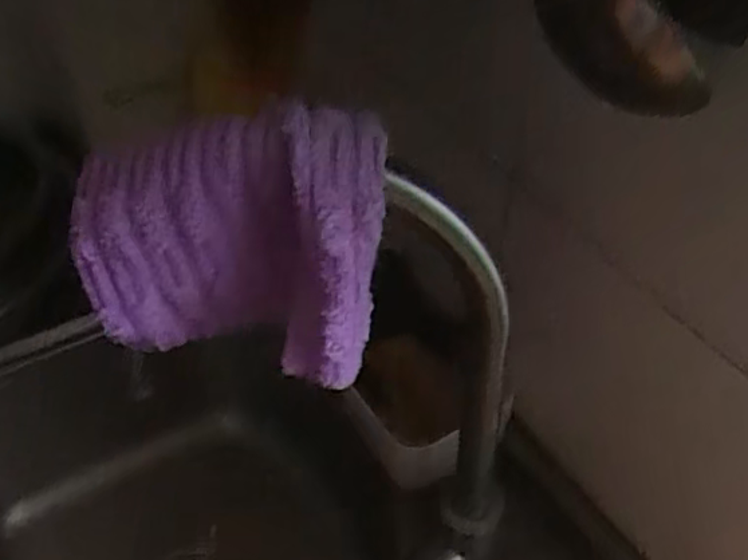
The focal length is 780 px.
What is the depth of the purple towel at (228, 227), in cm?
36.5
